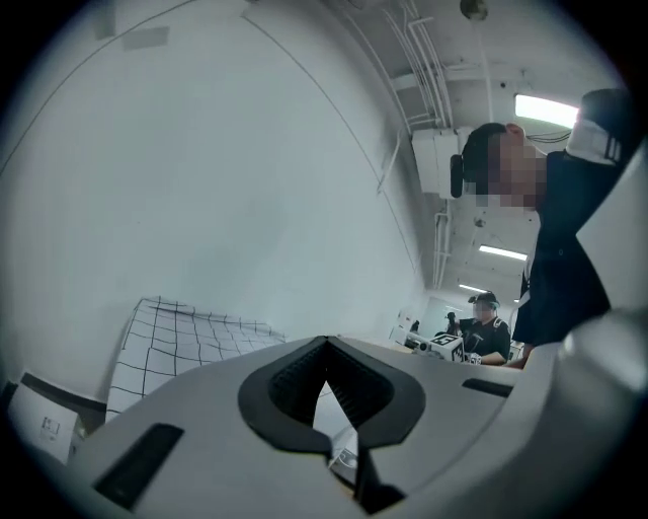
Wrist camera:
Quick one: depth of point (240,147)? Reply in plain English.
The depth of point (240,147) is 51.7 cm.

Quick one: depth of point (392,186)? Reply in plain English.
The depth of point (392,186) is 152.4 cm.

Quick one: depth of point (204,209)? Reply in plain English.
The depth of point (204,209) is 48.3 cm.

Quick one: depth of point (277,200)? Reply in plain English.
The depth of point (277,200) is 71.2 cm.

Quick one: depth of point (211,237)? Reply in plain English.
The depth of point (211,237) is 52.5 cm.

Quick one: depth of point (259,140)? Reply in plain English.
The depth of point (259,140) is 56.6 cm.

